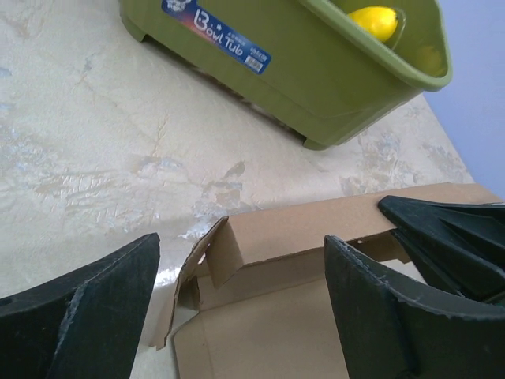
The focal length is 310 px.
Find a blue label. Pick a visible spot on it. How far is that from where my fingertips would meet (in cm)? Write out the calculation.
Where the fingertips would meet: pixel (240, 242), depth ≈ 14.8 cm
Blue label: pixel (246, 58), depth ≈ 32.3 cm
Ahead = object depth - fingertip depth = 32.3 - 14.8 = 17.5 cm
Right of the fingertips ≈ -0.3 cm
Down from the fingertips ≈ -16.5 cm
Total distance = √(ahead² + right² + down²) = √(17.5² + (-0.3)² + (-16.5)²) = 24.1 cm
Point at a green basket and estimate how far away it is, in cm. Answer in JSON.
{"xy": [321, 75], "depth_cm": 31.1}
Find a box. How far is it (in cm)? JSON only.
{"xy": [262, 323], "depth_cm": 28.6}
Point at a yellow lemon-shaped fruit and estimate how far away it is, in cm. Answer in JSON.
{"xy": [377, 20], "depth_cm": 42.0}
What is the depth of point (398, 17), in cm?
45.6
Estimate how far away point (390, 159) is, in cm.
51.0
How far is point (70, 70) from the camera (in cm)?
30.2
